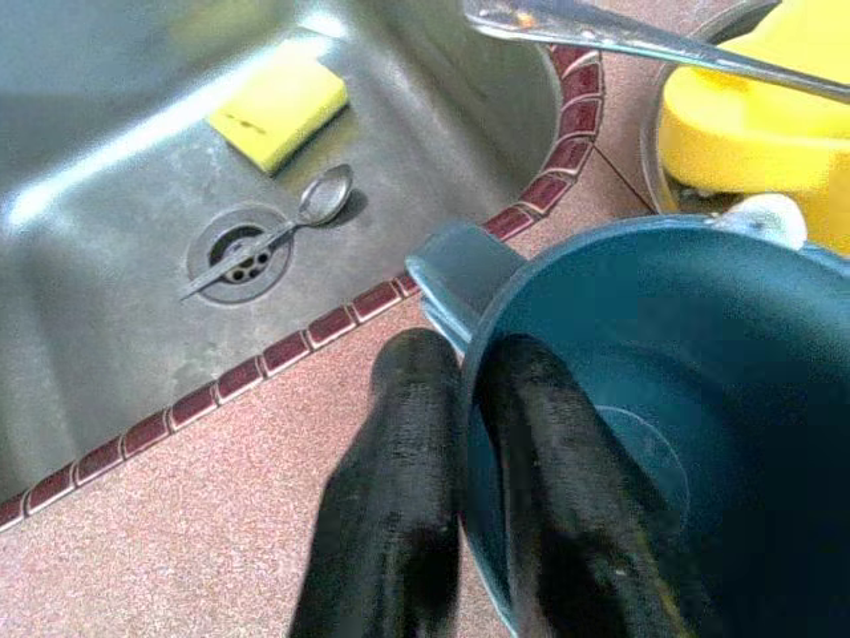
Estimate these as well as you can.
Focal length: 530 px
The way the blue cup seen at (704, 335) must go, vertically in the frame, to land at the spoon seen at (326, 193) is up.
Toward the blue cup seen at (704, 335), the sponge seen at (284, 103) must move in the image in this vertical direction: down.
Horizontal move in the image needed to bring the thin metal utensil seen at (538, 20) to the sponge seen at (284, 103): left.
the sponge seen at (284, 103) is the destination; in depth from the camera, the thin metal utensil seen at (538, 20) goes farther
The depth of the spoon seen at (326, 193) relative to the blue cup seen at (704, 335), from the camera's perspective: farther.
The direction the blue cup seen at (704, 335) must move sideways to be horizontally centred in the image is left.
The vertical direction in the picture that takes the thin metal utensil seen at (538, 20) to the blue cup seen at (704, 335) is down.
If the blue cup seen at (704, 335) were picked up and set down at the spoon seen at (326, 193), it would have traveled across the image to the left.
